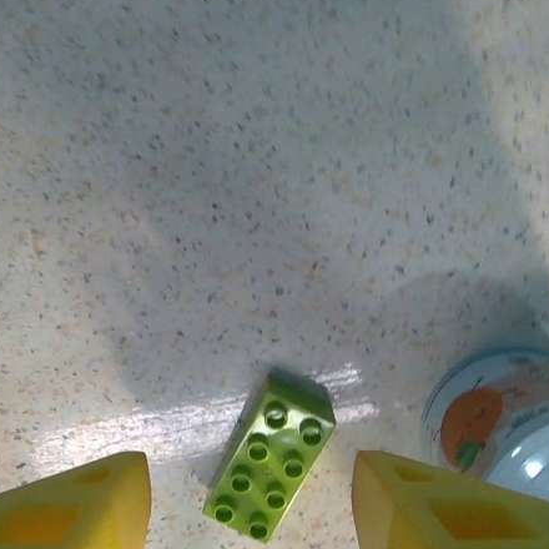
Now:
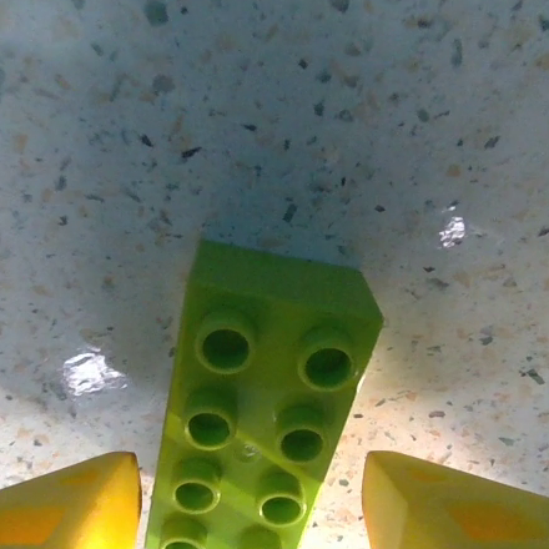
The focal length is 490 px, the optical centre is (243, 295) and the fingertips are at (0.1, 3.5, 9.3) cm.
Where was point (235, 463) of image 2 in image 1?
[259, 475]
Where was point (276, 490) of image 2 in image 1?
[276, 490]
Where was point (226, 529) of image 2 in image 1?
[243, 509]
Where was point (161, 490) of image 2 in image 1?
[226, 478]
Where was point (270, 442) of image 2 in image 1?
[279, 467]
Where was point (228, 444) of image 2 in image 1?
[261, 464]
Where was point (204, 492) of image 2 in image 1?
[245, 483]
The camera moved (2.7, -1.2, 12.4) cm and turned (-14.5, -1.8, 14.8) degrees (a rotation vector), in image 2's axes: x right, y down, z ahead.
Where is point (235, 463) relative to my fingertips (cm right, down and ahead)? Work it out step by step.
In image 1: (259, 475)
Lens distortion: small
Without the rotation = (259, 475) rotated by (14.5, 1.8, -14.8) degrees = (301, 334)
Parallax in y = 334 - 463 = -129 px
Pixels from centre = 334 - 295 = 39 px
Depth = (focal length * move down - pixels from centre * move ahead) / parallax = (490 * (-1.2) - 39 * 12.4) / (-129) = (-588 - 483.6) / (-129) = -1071.6 / (-129) = 8.3 cm
Right of the camera = (x - centre x) * depth / focal length = (235 - 243) * 8.3 / 490 = -0.1 cm
Down from the camera = (y - centre y) * depth / focal length = (463 - 295) * 8.3 / 490 = 2.8 cm
Offset = (right, down, depth) - fingertips = (-0.1, 2.8, 8.3) - (0.1, 3.5, 9.3) = (-0.2, -0.7, -1.0) cm
Between the fingers? yes
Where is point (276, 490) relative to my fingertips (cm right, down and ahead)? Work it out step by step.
In image 1: (276, 490)
Lens distortion: small
Without the rotation = (276, 490) rotated by (14.5, 1.8, -14.8) degrees = (320, 343)
Parallax in y = 343 - 490 = -147 px
Pixels from centre = 343 - 295 = 48 px
Depth = (focal length * move down - pixels from centre * move ahead) / parallax = (490 * (-1.2) - 48 * 12.4) / (-147) = (-588 - 595.2) / (-147) = -1183.2 / (-147) = 8.0 cm
Right of the camera = (x - centre x) * depth / focal length = (276 - 243) * 8.0 / 490 = 0.5 cm
Down from the camera = (y - centre y) * depth / focal length = (490 - 295) * 8.0 / 490 = 3.2 cm
Offset = (right, down, depth) - fingertips = (0.5, 3.2, 8.0) - (0.1, 3.5, 9.3) = (0.4, -0.3, -1.3) cm
Between the fingers? yes
